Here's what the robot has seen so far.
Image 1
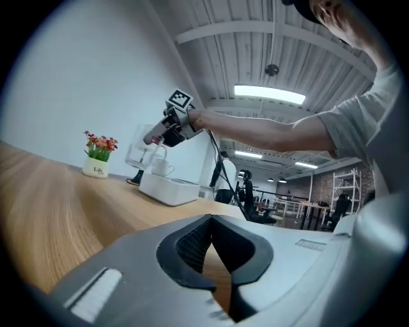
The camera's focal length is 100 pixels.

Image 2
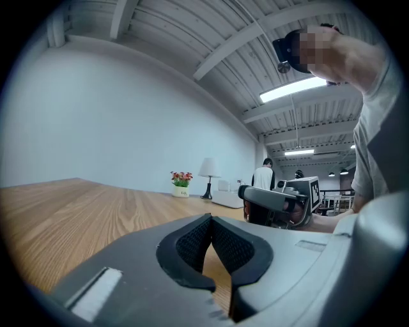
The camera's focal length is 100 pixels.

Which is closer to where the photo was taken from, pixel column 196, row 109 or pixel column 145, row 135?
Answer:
pixel column 145, row 135
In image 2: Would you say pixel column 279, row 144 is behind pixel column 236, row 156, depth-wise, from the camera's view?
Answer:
Yes.
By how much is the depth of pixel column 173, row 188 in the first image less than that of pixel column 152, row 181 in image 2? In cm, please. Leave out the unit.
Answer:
77.8
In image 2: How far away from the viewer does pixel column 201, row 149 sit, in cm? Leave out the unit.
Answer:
160.7
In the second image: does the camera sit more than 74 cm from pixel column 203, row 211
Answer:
No.
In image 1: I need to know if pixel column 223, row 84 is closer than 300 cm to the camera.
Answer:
Yes.
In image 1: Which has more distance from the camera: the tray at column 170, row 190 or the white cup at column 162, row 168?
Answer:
white cup
